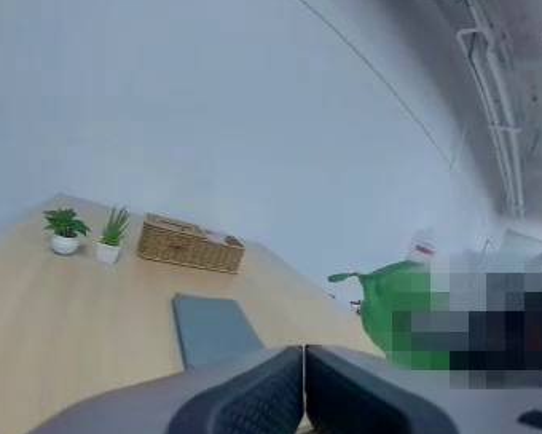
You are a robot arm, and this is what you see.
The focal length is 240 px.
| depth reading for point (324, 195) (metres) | 1.5 |
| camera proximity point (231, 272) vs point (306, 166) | point (231, 272) |
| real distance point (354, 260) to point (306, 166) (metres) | 0.9 |
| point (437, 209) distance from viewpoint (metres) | 2.3 |
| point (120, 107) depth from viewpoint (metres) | 0.9 |
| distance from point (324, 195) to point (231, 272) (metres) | 1.0 |
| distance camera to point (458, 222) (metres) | 2.7 |
